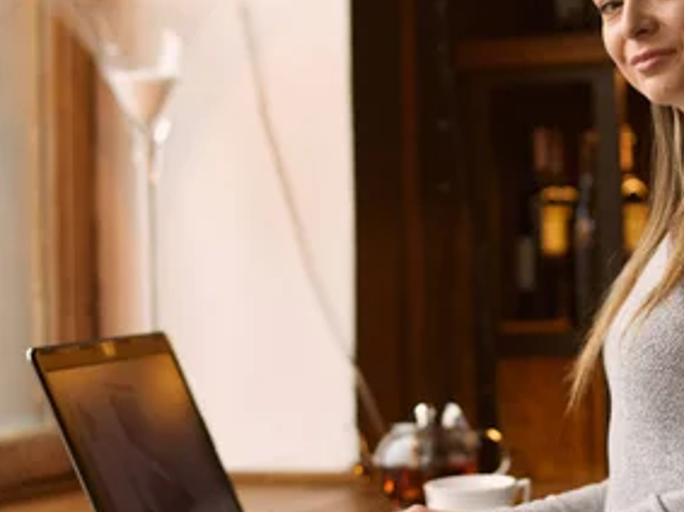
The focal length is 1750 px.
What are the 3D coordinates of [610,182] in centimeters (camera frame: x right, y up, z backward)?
(45, 12, -296)

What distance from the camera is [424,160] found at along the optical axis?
3003 mm

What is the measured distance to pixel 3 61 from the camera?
8.92 feet

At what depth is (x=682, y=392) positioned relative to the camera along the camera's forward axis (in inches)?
61.4

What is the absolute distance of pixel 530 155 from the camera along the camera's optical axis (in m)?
3.25

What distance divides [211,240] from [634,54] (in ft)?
4.18

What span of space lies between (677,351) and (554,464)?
1.51 m

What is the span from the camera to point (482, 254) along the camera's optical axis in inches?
123

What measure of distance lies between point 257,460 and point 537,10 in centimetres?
124

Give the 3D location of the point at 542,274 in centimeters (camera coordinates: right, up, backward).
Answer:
(37, -3, -320)

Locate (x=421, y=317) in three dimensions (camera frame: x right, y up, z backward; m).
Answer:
(0.13, -0.10, -2.95)

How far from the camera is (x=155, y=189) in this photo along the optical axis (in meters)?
2.77

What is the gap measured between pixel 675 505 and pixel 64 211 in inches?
62.5

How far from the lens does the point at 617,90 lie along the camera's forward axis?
9.74 feet

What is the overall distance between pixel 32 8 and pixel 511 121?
0.93 metres

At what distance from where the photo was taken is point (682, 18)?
5.28ft

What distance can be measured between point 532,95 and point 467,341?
0.50 metres

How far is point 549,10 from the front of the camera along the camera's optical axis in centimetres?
355
